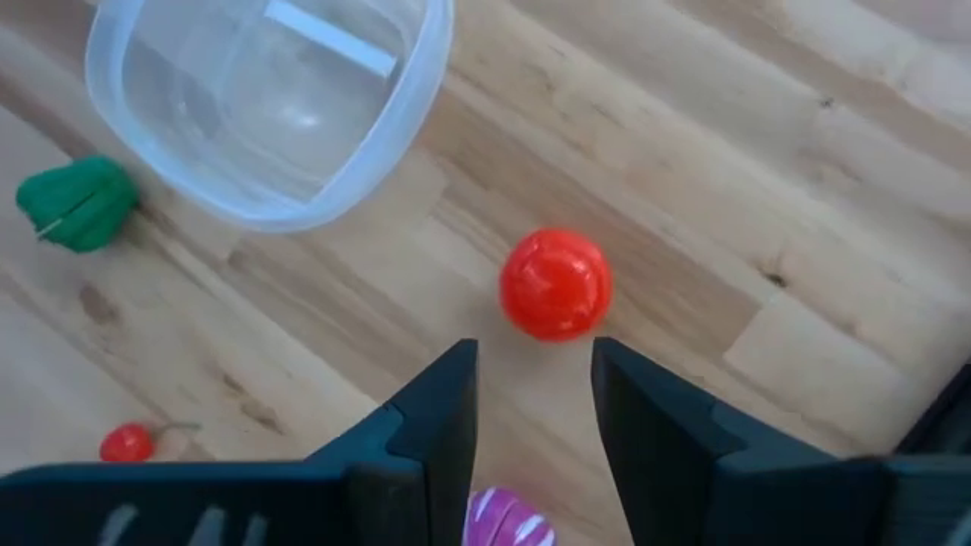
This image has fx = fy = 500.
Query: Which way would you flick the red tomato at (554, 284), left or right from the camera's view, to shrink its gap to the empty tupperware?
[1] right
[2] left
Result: [2] left
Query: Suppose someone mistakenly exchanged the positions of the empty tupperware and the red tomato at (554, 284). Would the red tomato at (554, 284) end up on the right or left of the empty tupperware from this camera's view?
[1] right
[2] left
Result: [2] left
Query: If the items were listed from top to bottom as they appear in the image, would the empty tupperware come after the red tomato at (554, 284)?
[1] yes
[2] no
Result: [2] no
